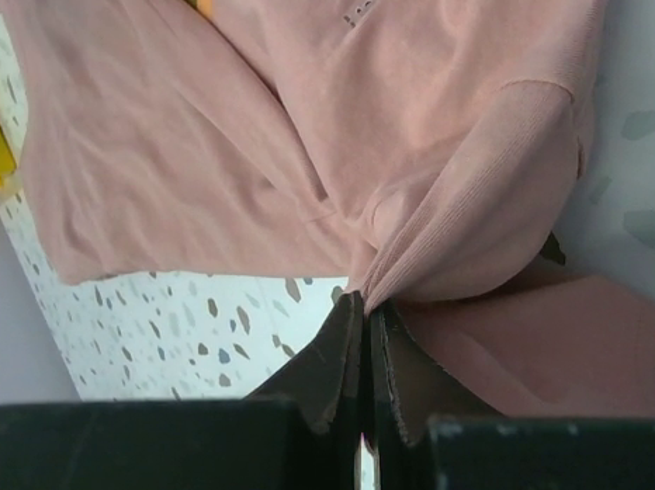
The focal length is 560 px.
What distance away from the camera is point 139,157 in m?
0.367

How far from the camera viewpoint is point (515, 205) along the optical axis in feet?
0.463

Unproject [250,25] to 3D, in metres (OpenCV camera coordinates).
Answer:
(-0.034, -0.097, 0.247)

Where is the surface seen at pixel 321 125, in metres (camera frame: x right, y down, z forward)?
(-0.002, -0.044, 0.204)

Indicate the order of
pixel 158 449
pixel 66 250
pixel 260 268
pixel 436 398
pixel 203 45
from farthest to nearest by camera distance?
1. pixel 66 250
2. pixel 260 268
3. pixel 203 45
4. pixel 436 398
5. pixel 158 449

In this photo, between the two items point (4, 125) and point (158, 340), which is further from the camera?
point (4, 125)

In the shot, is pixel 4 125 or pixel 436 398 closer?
pixel 436 398

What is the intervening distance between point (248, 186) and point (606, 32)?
0.193 m

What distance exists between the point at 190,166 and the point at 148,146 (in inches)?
1.78

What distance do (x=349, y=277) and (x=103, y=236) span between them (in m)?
0.247

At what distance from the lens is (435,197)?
14.1cm

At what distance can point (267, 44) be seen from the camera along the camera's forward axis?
0.715 ft

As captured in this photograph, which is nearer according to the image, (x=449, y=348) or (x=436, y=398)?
(x=436, y=398)

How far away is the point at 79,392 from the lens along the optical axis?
83.3cm

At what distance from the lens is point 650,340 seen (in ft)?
0.532

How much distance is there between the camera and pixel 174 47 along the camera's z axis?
0.288m

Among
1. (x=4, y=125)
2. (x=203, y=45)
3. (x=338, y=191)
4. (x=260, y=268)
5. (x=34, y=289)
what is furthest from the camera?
(x=34, y=289)

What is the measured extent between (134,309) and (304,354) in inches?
18.38

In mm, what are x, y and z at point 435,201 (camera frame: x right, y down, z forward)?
(28, -11, 140)

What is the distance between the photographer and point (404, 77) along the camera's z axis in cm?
19.1

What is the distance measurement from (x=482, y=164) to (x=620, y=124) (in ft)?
0.190

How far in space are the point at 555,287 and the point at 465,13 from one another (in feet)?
0.303

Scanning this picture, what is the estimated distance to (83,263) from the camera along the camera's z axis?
478 mm
